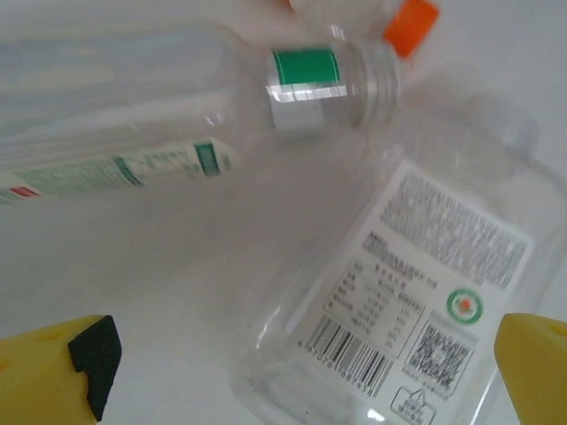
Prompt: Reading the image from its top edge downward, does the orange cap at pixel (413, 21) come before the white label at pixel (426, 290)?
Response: yes

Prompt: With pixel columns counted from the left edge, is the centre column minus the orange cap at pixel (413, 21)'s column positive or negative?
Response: negative

